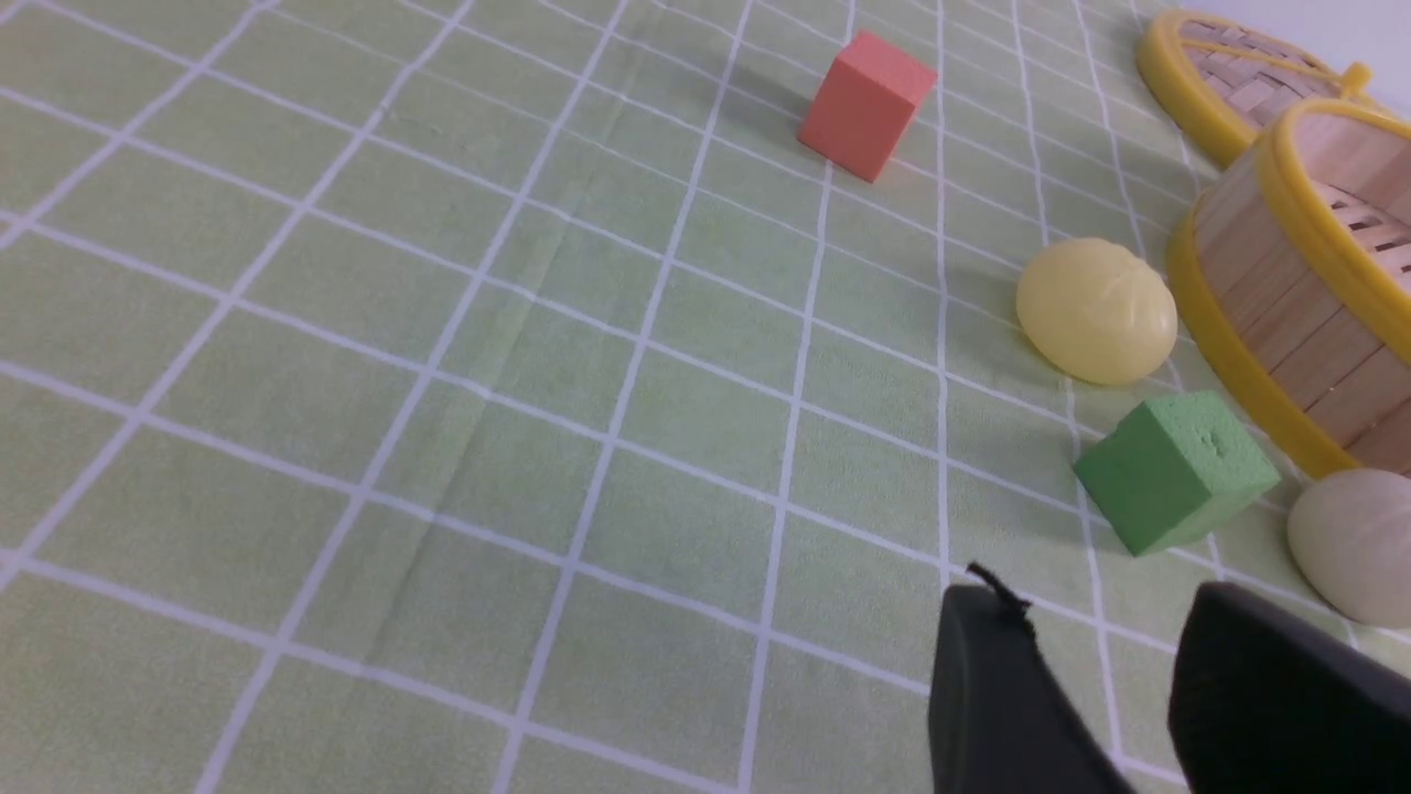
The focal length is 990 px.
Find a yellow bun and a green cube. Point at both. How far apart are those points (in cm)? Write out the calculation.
Yellow bun: pixel (1096, 311), depth ≈ 32.9 cm
Green cube: pixel (1174, 471), depth ≈ 28.4 cm
Offset in the image plane ≈ 5.0 cm
Depth offset = 32.9 - 28.4 = 4.5 cm
Straight-line distance = √(offset in the image plane² + depth offset²) = √(5.0² + 4.5²) = 6.7 cm
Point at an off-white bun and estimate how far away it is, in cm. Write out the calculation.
Pixel: (1349, 546)
Edge pixels: (1348, 470), (1348, 617)
Span in the image = 617 - 470 = 147 px
Real span ≈ 4.6 cm
Distance from the camera = focal length · real span / span in the image = 990 · 4.6 / 147 = 31.0 cm
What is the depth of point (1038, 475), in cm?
30.6
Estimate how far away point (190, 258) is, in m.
0.240
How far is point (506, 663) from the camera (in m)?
0.204
